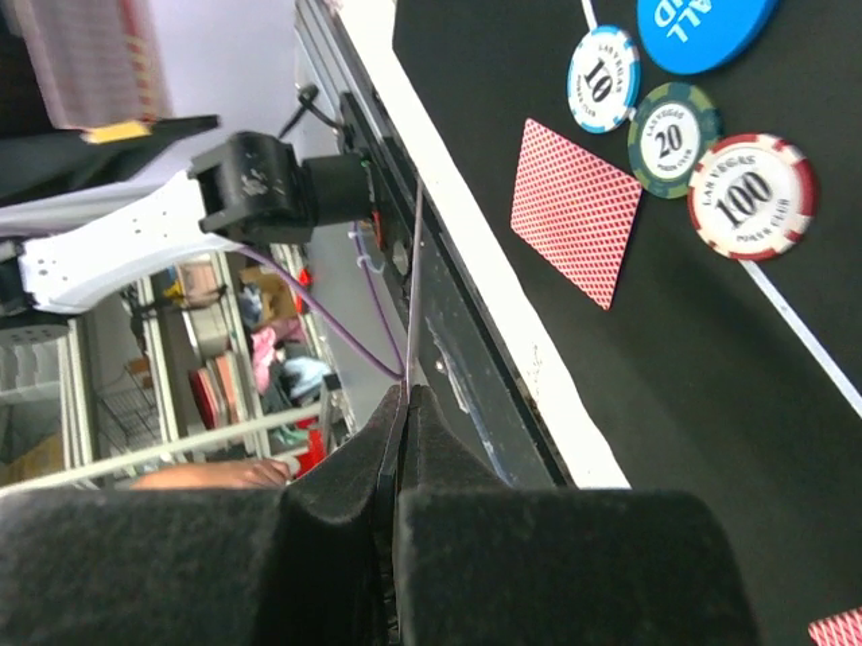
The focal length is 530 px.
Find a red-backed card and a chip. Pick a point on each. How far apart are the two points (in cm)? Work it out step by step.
Red-backed card: at (575, 202), depth ~ 24.7 cm
Chip: at (752, 187), depth ~ 16.4 cm
Difference in the image plane ~ 3.7 cm
Depth difference = 24.7 - 16.4 = 8.3 cm
Straight-line distance = sqrt(difference in the image plane**2 + depth difference**2) = sqrt(3.7**2 + 8.3**2) = 9.1 cm
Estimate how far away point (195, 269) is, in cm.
239.3
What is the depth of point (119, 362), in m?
2.217
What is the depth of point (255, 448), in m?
2.248
